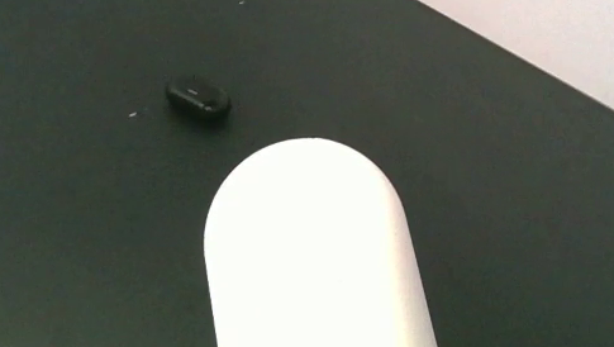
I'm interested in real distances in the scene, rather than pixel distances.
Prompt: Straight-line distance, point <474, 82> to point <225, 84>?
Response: roughly 28 cm

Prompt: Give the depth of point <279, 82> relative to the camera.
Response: roughly 57 cm

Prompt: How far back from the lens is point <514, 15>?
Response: roughly 64 cm

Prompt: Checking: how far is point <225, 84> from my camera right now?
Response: roughly 56 cm

